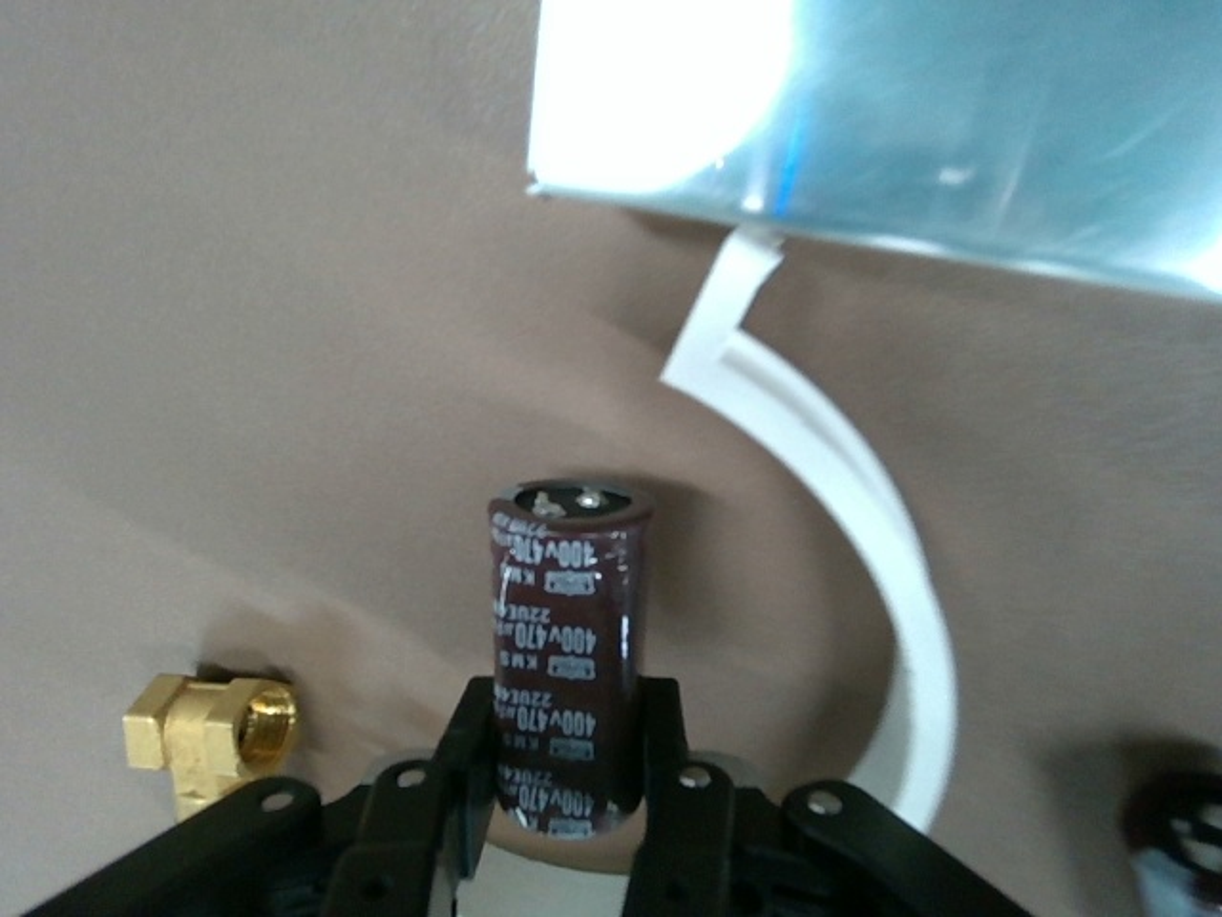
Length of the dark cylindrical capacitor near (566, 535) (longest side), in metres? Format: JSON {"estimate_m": 0.07}
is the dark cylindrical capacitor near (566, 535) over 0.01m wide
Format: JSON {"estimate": true}
